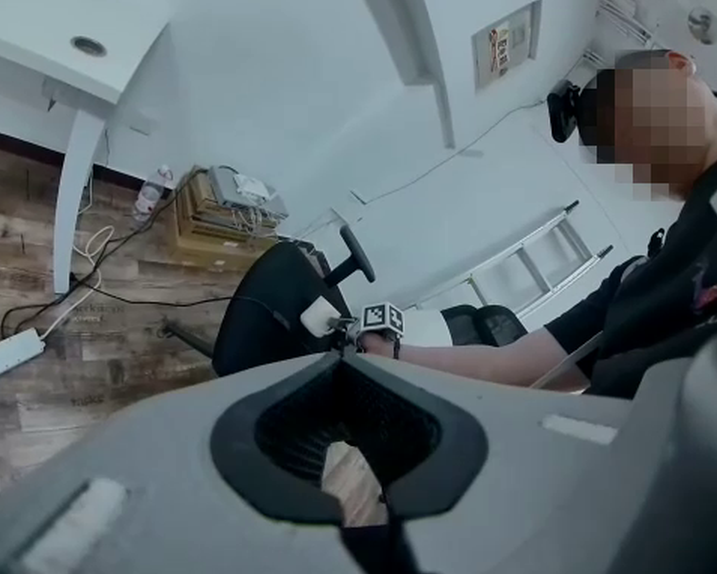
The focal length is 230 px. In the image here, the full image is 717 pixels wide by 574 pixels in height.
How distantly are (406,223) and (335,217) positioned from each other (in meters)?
0.508

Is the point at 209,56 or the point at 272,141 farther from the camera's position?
the point at 272,141

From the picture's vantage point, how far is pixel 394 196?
1.560 meters

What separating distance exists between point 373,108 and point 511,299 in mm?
1355

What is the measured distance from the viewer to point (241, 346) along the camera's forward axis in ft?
1.367

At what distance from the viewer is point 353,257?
79.4 cm

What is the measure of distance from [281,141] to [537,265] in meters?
1.575

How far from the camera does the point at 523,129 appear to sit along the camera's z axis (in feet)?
4.028

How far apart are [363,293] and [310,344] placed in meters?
1.116

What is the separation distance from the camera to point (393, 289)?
1.630 meters

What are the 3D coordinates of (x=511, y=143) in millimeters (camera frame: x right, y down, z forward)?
(1134, -964, 1273)

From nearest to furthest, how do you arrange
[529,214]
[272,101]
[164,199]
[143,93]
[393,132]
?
[143,93], [272,101], [164,199], [393,132], [529,214]

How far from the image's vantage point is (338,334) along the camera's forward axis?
0.596 meters

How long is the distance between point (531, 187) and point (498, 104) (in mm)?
598

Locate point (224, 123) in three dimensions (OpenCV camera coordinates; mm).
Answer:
(-546, -654, 681)

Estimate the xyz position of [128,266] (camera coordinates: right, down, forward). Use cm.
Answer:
(-86.4, -3.5, 61.7)

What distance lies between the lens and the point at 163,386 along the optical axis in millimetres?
591

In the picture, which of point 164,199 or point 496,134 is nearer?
point 164,199

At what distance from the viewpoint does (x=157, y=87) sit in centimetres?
40.5

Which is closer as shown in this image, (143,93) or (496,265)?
(143,93)

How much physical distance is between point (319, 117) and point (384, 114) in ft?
1.206

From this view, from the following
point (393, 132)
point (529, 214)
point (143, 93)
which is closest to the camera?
point (143, 93)

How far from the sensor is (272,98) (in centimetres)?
68.2
